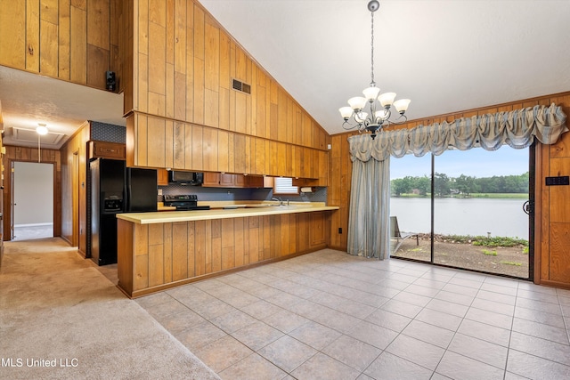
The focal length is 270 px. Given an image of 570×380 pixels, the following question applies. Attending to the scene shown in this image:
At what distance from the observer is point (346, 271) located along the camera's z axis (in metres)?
4.15

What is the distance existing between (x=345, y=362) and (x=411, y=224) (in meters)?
3.84

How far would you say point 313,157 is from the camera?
218 inches

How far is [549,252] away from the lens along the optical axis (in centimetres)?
354

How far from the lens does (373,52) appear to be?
3.61m

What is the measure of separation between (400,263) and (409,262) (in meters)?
0.25

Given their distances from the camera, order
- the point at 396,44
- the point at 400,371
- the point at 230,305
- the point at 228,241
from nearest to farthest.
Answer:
the point at 400,371 → the point at 230,305 → the point at 396,44 → the point at 228,241

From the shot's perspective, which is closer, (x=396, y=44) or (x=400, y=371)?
(x=400, y=371)

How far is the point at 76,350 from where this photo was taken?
6.75 feet

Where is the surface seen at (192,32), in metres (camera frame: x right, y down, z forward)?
(-1.25, -2.14, 3.59)

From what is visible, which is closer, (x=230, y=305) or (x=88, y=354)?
(x=88, y=354)

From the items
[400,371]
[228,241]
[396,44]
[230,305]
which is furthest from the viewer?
[228,241]

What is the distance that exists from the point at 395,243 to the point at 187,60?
4853 millimetres

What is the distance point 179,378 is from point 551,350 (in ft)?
9.34

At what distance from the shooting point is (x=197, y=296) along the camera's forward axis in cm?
312

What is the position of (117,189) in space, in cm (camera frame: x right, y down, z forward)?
(-295, -2, 465)

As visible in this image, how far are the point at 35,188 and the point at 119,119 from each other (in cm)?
737

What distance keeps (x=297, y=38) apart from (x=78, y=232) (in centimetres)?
566

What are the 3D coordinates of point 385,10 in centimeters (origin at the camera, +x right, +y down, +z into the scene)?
(115, -207, 305)

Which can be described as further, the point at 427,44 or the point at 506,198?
the point at 506,198

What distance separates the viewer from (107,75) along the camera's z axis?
134 inches

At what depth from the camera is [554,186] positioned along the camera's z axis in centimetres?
352

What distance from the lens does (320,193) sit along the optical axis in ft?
19.6
